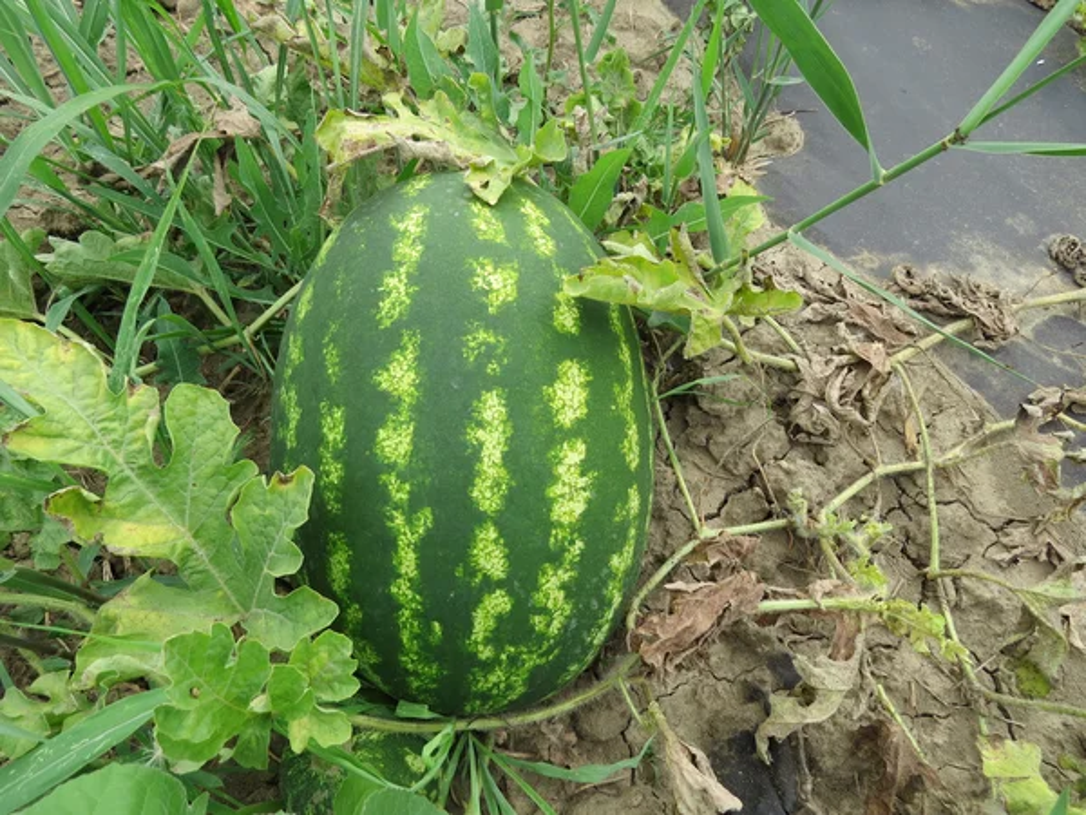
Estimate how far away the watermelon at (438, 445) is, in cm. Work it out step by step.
Endpoints: (458, 173), (458, 718)
Physical size ≈ 30.7 cm
Size in pixels = 718 − 173 = 545 px
Focal length ≈ 840 px
Distance = focal length × physical size ÷ size in pixels = 840 × 30.7 ÷ 545 = 47.3 cm
